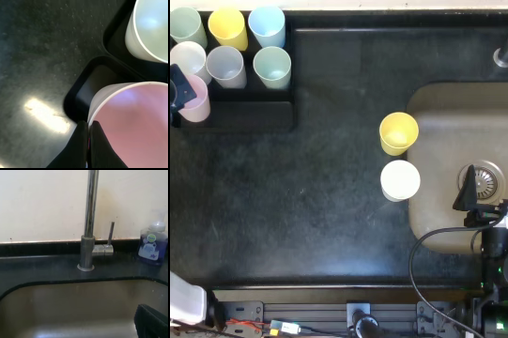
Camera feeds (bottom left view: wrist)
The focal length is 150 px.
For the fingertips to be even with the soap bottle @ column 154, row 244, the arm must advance 14 inches.
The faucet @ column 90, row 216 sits 12 inches from the gripper's fingertips.
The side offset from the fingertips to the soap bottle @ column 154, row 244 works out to 11 inches right.
